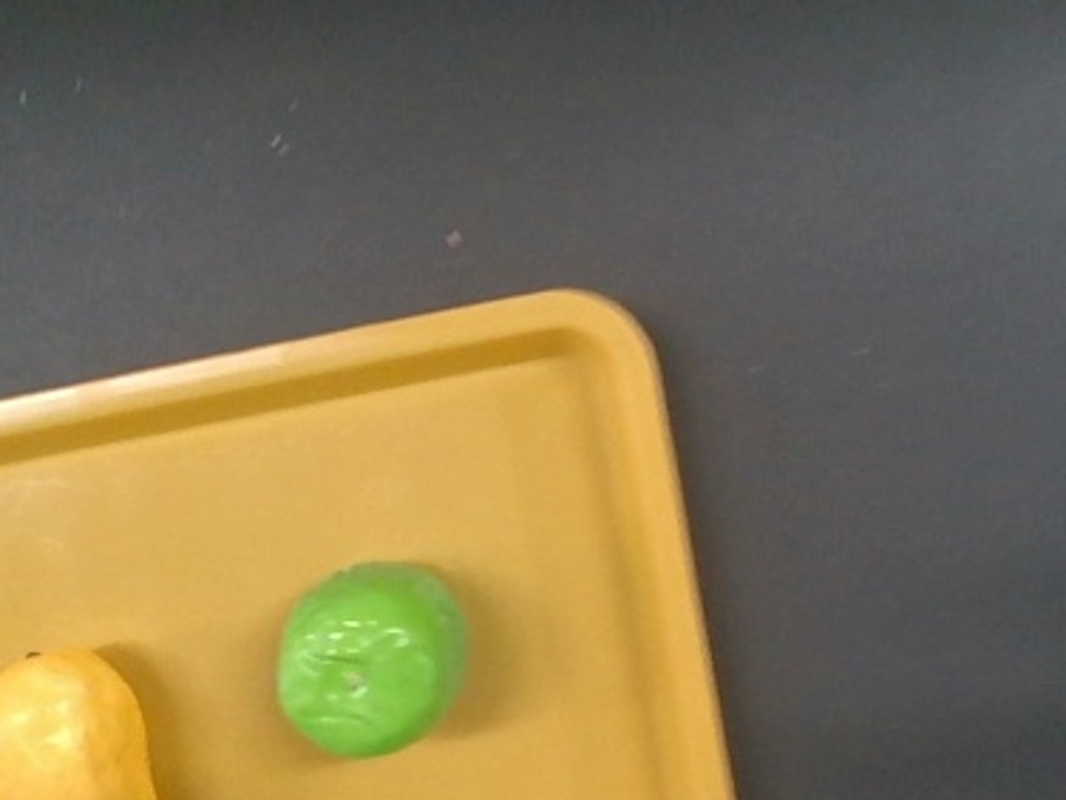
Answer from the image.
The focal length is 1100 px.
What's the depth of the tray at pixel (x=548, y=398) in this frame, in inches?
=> 17.4
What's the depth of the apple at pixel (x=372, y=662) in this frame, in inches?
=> 15.1
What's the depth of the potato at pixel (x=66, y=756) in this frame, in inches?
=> 15.7
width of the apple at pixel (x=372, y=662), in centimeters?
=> 6.8
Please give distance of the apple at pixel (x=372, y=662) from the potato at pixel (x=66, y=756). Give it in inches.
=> 4.8
